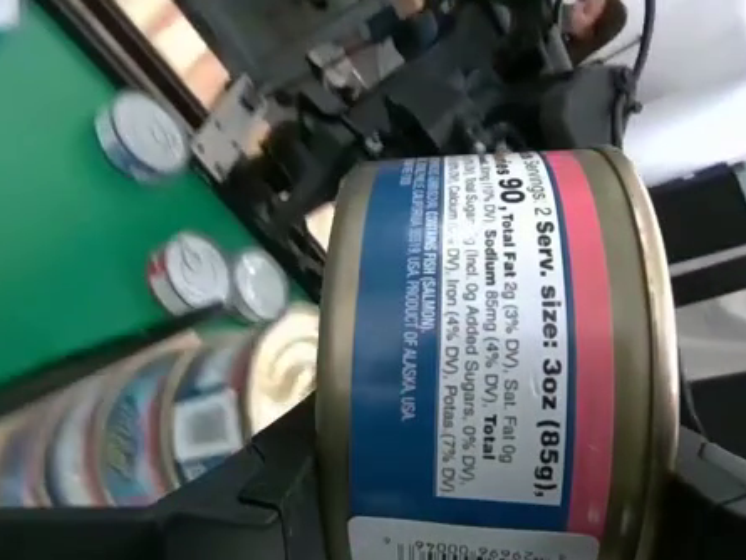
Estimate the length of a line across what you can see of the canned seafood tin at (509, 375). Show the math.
Physical size ≈ 4.7 cm
Edge pixels: (317, 375), (676, 375)
Size in pixels = 676 - 317 = 359 px
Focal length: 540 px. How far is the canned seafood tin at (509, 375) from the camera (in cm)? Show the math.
Depth = focal length · physical size / size in pixels = 540 · 4.7 / 359 = 7.1 cm
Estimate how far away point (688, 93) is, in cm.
362.1
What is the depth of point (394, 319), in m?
0.074
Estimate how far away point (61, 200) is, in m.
0.478
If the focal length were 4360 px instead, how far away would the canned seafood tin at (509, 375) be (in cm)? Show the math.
Depth = focal length · physical size / size in pixels = 4360 · 4.7 / 359 = 57.1 cm
